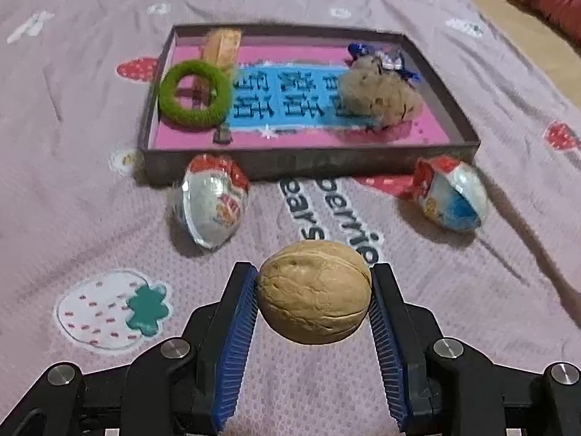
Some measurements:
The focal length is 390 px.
The walnut near (314, 293) lies at a distance from the brown pouch near (383, 100) of about 27.6 cm.
Comparing the brown pouch near (383, 100) and the biscuit near (221, 46), the more distant object is the biscuit.
The image puts the walnut near (314, 293) at a depth of 10.1 cm.
Width-wise, the walnut near (314, 293) comes in at 3.2 cm.
Judging by eye, the grey tray near (310, 163) is 32.3 cm from the camera.
